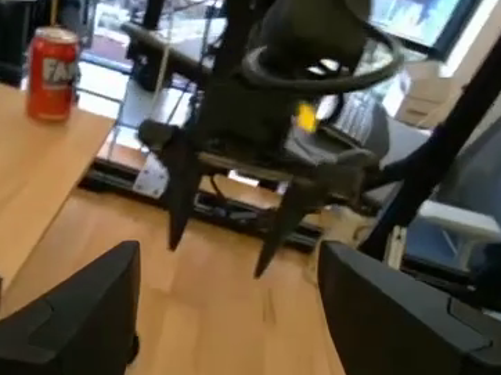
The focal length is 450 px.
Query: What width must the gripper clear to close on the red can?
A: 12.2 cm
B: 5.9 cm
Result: B: 5.9 cm
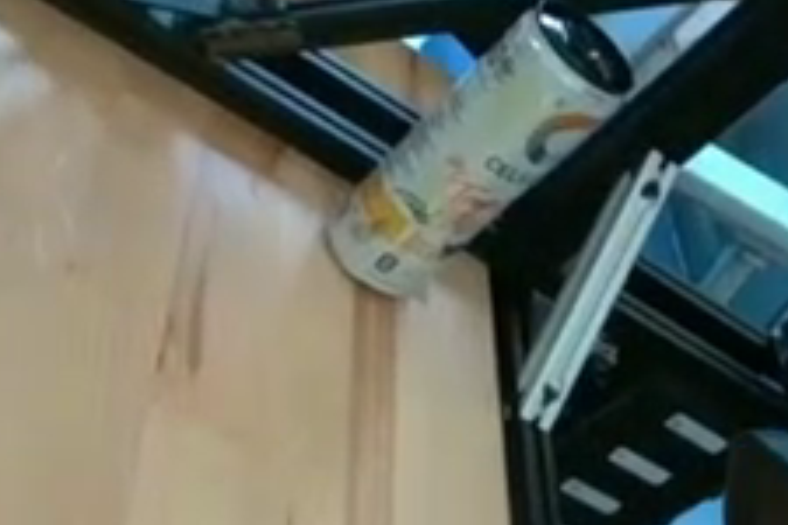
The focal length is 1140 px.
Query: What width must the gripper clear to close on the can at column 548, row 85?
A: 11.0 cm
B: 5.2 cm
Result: B: 5.2 cm
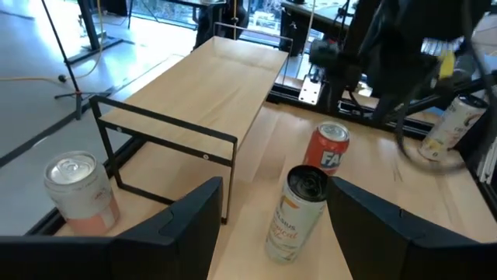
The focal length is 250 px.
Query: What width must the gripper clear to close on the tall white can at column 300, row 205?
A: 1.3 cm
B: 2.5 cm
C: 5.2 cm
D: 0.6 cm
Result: C: 5.2 cm
